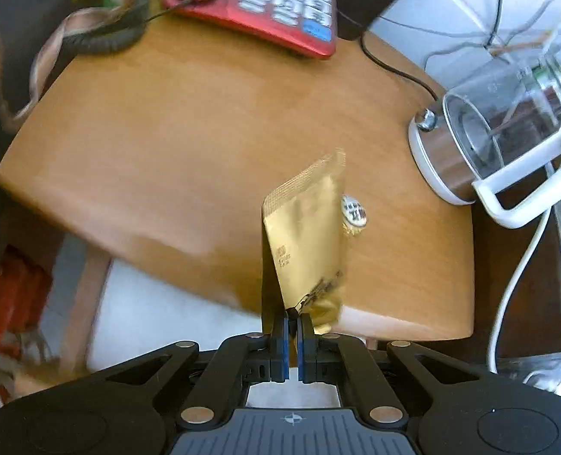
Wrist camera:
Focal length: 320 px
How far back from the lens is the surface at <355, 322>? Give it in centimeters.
From where the picture was taken, the surface at <355, 322> is about 25.4 centimeters away.
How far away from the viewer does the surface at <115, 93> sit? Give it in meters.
Along the camera's viewing axis, the surface at <115, 93> is 0.213 meters out.
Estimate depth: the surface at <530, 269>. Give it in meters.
In camera coordinates, the surface at <530, 269> has a depth of 0.285 meters.
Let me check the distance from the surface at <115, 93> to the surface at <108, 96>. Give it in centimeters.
The segment joining the surface at <115, 93> and the surface at <108, 96> has a length of 0.6 centimeters.
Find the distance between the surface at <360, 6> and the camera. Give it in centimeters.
The surface at <360, 6> has a depth from the camera of 32.3 centimeters.
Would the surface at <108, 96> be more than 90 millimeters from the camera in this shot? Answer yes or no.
Yes.
